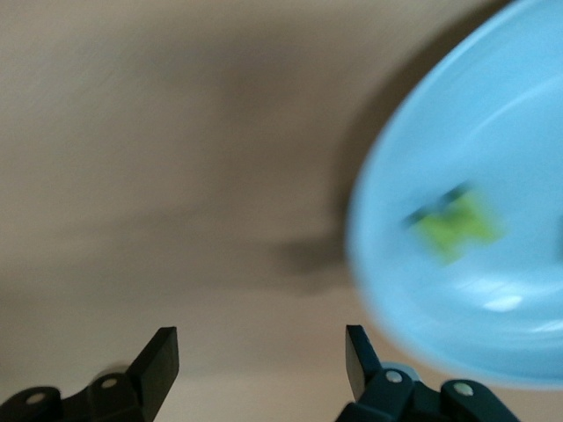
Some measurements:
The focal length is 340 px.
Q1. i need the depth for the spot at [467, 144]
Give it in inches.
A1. 5.6 in, roughly.

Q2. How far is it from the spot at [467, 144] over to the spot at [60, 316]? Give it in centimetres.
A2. The distance is about 27.1 cm.

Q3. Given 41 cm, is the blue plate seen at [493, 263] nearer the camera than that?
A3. Yes.

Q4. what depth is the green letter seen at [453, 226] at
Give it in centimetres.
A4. Depth: 15.9 cm.

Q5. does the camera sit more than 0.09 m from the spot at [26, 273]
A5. Yes.

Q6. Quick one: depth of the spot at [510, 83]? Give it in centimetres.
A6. Its depth is about 12.6 cm.

